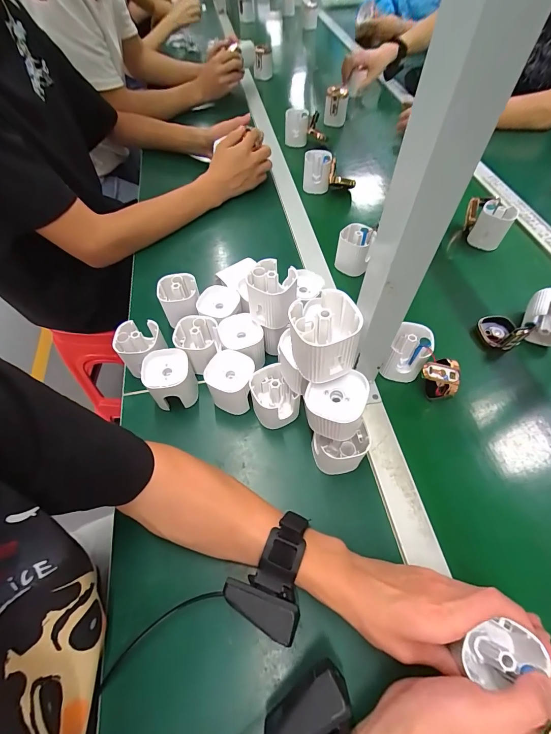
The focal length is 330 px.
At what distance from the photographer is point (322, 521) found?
379 millimetres

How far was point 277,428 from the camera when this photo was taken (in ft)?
1.358

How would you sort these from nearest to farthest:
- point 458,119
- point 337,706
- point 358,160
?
point 458,119
point 337,706
point 358,160

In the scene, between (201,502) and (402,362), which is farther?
(402,362)

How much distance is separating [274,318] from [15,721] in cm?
38.1

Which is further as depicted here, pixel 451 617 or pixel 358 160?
pixel 358 160

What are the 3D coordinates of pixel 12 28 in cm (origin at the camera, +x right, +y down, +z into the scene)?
(-49.0, -63.1, 61.4)

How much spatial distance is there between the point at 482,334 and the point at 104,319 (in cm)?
79.5

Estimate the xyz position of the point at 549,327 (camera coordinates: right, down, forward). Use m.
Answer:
(0.382, -0.055, 0.459)

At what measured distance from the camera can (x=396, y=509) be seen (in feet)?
1.178

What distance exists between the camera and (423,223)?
0.244m

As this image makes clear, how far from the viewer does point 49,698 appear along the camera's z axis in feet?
0.818

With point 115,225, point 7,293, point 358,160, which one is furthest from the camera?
point 358,160

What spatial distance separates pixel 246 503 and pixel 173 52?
5.992ft

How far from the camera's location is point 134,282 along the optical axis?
0.615 meters

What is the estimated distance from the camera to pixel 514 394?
0.468 metres

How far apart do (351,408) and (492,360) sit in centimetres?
31.5

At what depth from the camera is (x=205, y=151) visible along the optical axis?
782 millimetres

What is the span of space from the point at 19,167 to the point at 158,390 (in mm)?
391

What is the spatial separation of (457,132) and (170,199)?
21.34 inches

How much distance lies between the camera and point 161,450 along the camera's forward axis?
1.131ft

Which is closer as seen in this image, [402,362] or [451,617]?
[451,617]

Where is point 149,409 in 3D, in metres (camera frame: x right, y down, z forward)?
(-0.165, 0.056, 0.433)
